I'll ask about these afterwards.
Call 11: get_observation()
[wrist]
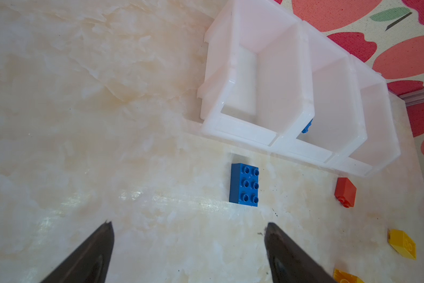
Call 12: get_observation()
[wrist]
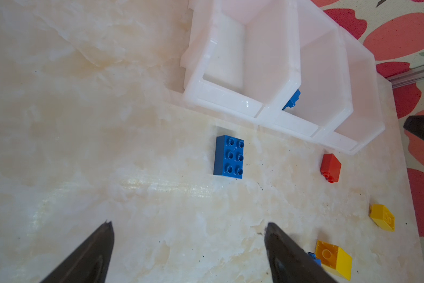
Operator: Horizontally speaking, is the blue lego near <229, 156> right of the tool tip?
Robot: Yes.
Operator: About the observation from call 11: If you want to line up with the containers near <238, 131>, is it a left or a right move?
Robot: Right.
